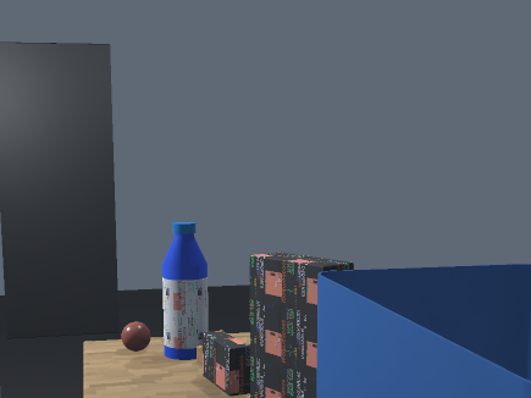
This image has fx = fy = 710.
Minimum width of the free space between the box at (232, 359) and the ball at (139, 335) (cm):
13
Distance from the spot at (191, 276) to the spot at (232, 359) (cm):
17
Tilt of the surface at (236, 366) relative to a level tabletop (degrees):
90
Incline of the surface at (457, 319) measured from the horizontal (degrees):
90
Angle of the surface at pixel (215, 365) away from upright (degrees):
0
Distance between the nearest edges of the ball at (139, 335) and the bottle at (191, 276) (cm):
2
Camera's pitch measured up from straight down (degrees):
87
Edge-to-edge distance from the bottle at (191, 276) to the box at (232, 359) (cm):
7
